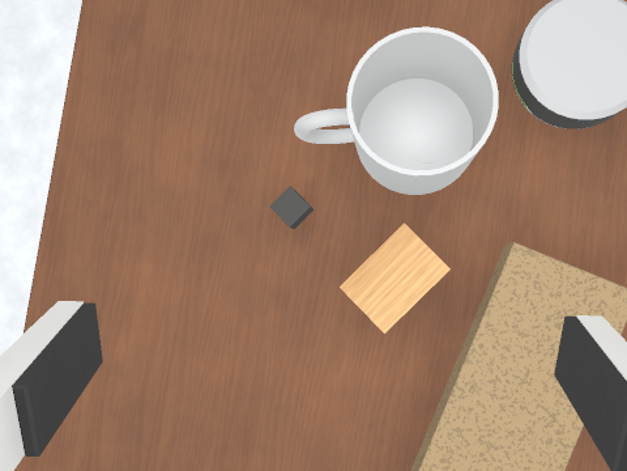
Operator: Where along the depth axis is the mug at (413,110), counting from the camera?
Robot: The depth is 42.3 cm.
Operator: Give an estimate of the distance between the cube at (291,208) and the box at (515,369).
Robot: 18.1 cm or so.
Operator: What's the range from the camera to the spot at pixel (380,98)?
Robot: Approximately 42.7 cm.
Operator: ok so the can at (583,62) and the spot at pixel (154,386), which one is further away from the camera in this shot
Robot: The spot at pixel (154,386) is the farther one.
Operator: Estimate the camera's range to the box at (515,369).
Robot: The camera is 37.8 cm from the box at (515,369).
